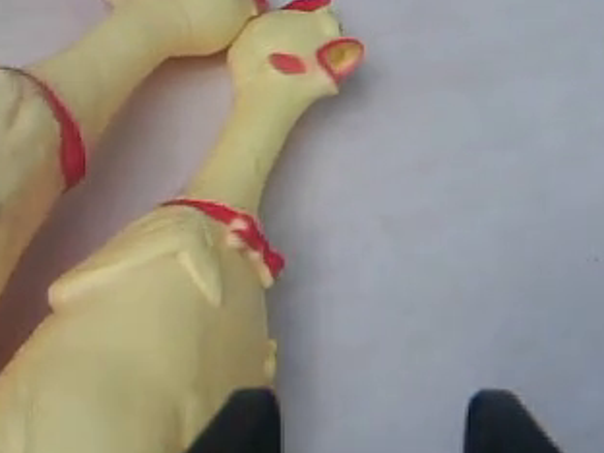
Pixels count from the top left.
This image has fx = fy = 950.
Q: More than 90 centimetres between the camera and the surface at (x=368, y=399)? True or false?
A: false
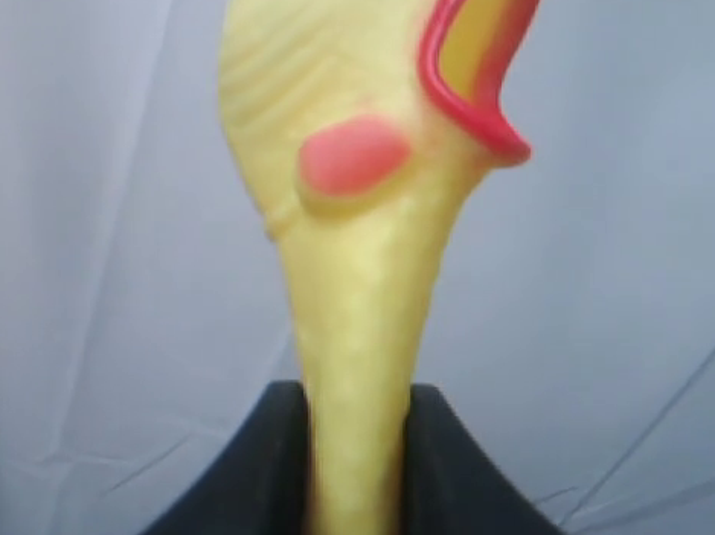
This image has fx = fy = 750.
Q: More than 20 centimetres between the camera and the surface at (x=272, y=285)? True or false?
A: true
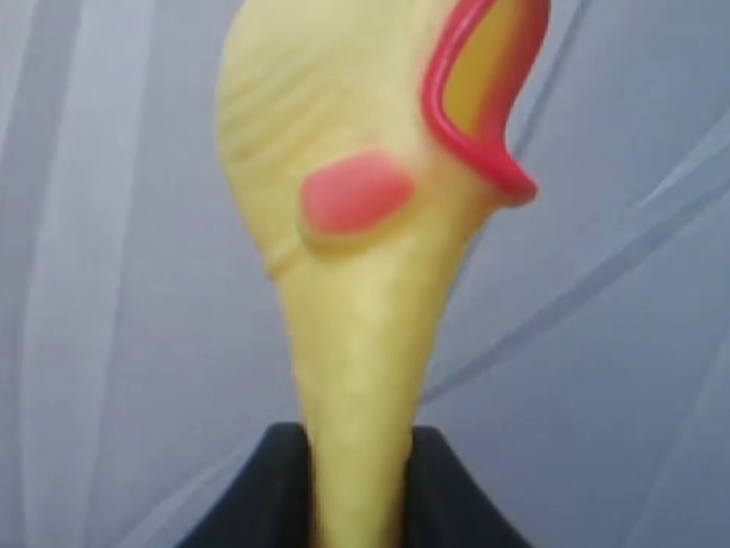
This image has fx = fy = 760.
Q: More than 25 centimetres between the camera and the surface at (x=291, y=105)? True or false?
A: false
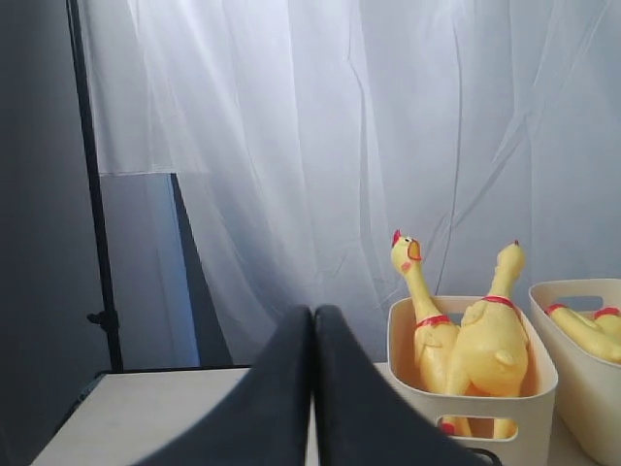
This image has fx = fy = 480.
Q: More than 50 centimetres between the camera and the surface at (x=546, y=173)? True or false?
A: true
